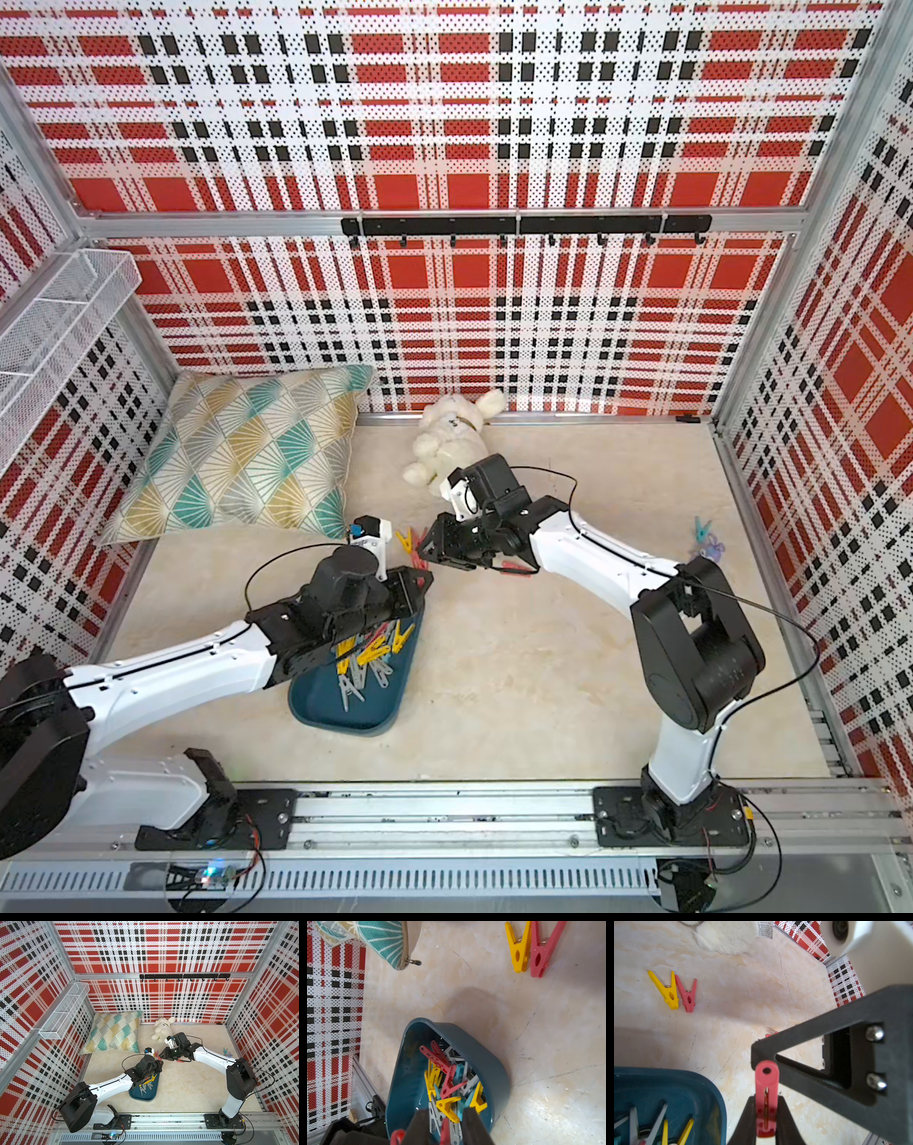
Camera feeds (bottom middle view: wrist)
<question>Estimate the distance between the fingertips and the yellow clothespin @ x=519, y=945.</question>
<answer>Right now, the yellow clothespin @ x=519, y=945 is 17.2 centimetres from the gripper tips.</answer>
